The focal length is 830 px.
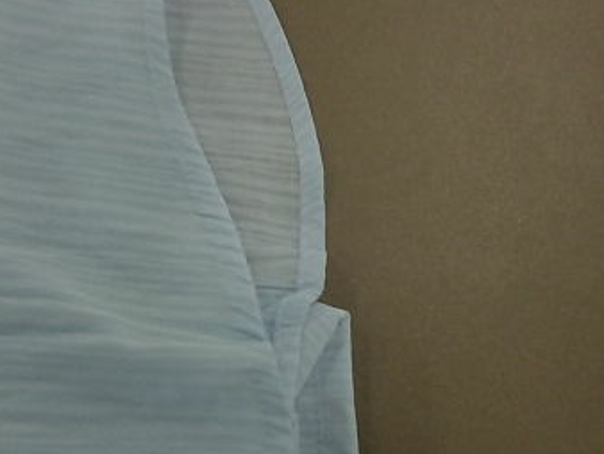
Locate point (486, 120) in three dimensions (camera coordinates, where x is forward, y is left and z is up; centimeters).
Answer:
(29.8, -6.7, 3.8)

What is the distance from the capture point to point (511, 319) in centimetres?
26.9

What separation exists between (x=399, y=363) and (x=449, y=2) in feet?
0.47

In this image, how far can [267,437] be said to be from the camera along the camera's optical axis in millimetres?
246

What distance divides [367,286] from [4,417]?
0.12 m

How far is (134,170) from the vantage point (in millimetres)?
282

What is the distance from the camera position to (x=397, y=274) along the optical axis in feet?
0.90

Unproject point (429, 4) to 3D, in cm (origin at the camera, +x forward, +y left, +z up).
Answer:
(31.7, -4.9, 8.4)

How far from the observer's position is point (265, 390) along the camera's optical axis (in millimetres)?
253

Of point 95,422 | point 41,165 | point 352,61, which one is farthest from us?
point 352,61

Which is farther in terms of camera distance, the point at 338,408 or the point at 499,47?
the point at 499,47

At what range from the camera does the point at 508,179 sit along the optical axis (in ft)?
0.95

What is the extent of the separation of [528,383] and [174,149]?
0.14 meters

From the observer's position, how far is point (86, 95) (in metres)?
0.29

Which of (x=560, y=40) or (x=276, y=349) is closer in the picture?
(x=276, y=349)

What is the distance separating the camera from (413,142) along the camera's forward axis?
29.3cm

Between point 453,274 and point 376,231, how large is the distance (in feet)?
0.10

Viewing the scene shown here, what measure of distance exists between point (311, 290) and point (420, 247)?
40 mm

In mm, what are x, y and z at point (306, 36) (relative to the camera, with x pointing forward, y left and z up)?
(308, -2, 70)

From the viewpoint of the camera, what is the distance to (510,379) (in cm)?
26.0

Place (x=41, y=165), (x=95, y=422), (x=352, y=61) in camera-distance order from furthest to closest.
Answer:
(x=352, y=61)
(x=41, y=165)
(x=95, y=422)

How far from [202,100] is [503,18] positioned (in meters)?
0.12

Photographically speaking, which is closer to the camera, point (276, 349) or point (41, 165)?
point (276, 349)
